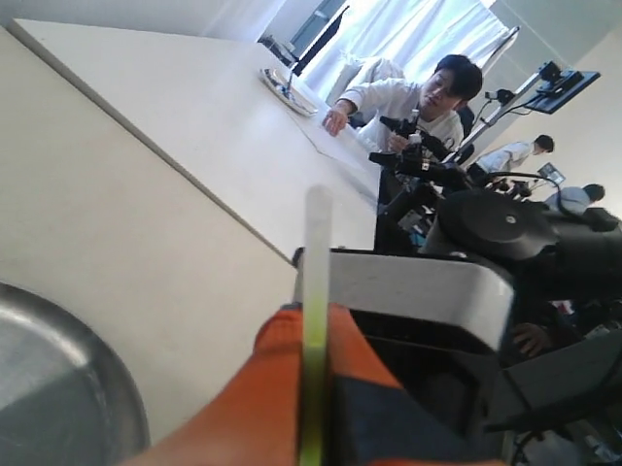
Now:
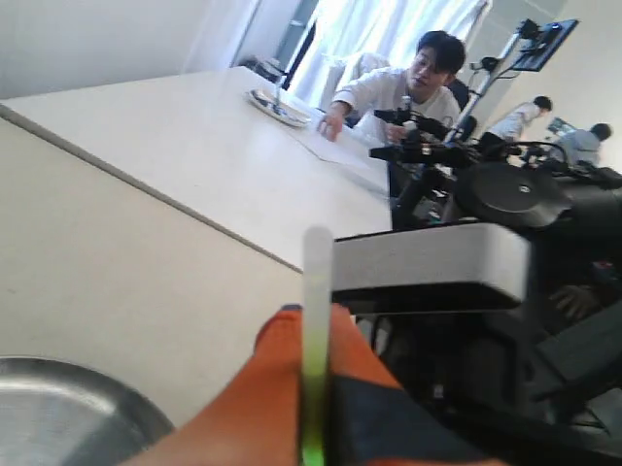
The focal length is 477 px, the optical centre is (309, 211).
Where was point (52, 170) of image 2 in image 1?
[54, 99]
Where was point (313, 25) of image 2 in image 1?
[336, 20]
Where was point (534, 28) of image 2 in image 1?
[555, 71]
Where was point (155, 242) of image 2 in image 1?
[145, 195]
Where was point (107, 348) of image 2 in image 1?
[78, 289]
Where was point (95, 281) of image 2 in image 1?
[78, 219]
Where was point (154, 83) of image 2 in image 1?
[171, 37]
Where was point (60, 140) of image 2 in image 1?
[68, 71]
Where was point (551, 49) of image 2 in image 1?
[567, 95]
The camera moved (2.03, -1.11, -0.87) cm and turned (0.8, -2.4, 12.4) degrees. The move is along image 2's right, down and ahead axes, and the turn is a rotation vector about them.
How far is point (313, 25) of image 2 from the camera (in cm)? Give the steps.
Match in image 1: (336, 20)
Lens distortion: small
Corrected for the turn = (336, 20) rotated by (-0.8, 2.4, -12.4) degrees = (315, 24)
Parallax in x = 315 - 313 = 2 px, too small to triangulate
Estimated depth ≈ 353.4 cm
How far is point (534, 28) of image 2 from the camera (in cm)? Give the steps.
Match in image 1: (555, 71)
Lens distortion: small
Corrected for the turn = (555, 71) rotated by (-0.8, 2.4, -12.4) degrees = (543, 23)
Parallax in x = 543 - 534 = 9 px, too small to triangulate
Estimated depth ≈ 156.0 cm
